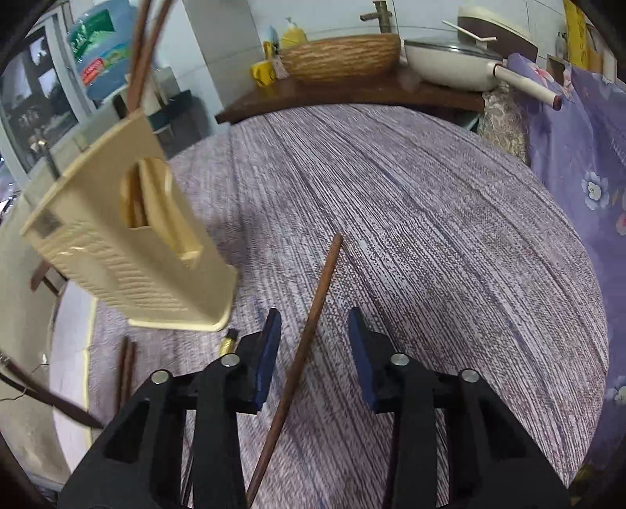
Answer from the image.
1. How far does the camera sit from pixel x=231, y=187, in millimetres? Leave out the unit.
293
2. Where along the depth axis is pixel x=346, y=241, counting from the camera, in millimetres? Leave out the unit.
199
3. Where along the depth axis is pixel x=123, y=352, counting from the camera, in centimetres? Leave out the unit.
16.8
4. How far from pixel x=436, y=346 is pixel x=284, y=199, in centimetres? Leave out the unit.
19.7
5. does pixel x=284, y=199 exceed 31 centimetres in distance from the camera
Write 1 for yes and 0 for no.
0
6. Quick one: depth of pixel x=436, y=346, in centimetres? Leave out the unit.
13.2
